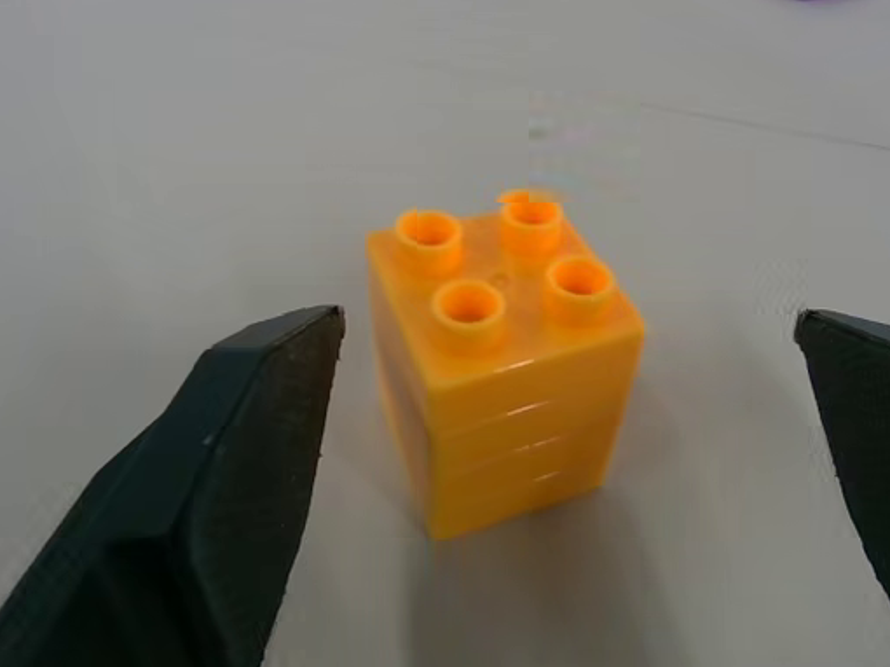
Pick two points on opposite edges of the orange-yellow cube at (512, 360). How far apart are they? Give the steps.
Real span ~ 5.0 cm
Edge pixels: (466, 217), (558, 503)
Span in pixels = sqrt((558 - 466)**2 + (503 - 217)**2) = 300 px
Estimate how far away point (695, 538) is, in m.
0.112
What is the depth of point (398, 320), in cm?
9.7
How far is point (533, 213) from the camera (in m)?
0.110
